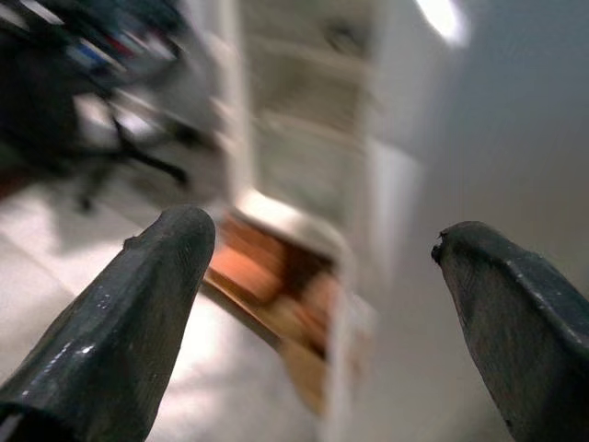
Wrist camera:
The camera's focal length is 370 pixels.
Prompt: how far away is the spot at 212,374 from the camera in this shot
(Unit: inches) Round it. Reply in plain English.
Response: The spot at 212,374 appears at a camera distance of 33 inches.

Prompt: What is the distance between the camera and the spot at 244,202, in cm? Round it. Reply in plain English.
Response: Along the camera's viewing axis, the spot at 244,202 is 91 centimetres out.

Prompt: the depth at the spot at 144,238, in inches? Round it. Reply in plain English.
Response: Seen from the camera, the spot at 144,238 lies at a depth of 3 inches.

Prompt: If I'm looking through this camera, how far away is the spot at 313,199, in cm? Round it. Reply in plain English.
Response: Measured from the camera, the spot at 313,199 is 88 centimetres away.

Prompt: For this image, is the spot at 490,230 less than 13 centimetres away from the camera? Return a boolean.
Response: true

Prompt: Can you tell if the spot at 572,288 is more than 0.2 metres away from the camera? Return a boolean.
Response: false

